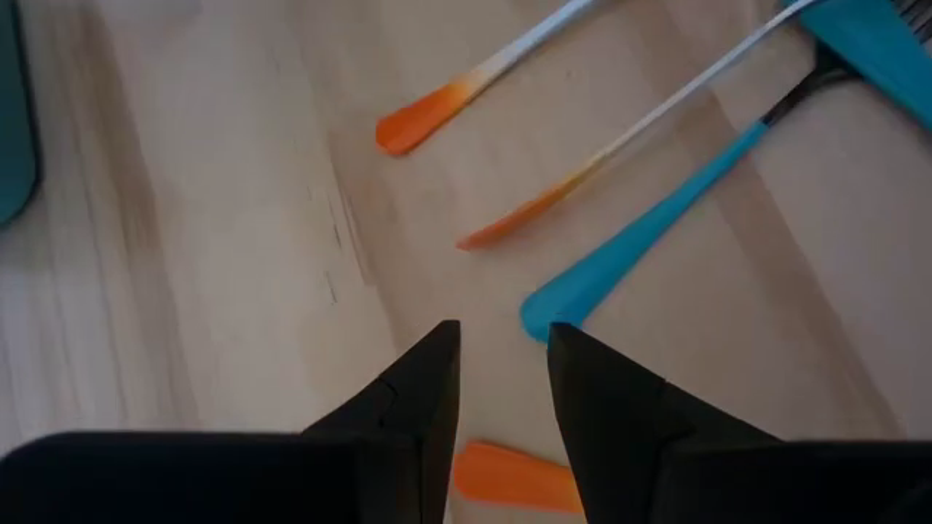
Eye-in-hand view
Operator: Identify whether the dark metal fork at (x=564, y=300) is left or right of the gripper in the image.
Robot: right
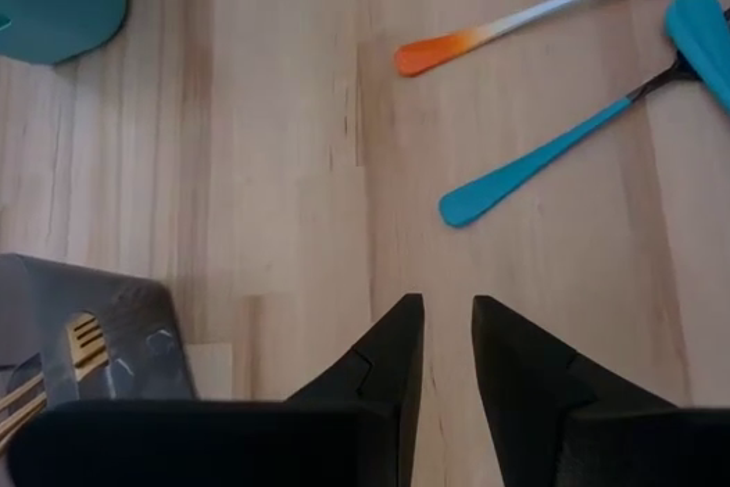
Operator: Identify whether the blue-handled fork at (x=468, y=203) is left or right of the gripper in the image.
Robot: right
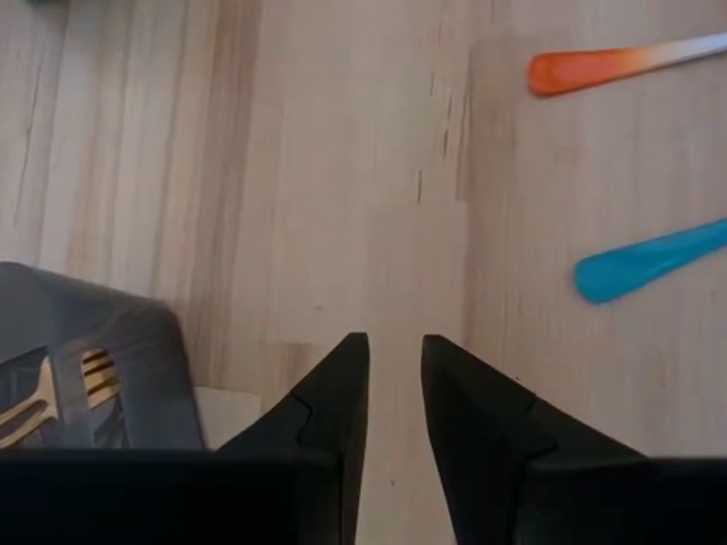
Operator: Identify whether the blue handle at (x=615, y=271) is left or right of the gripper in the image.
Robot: right
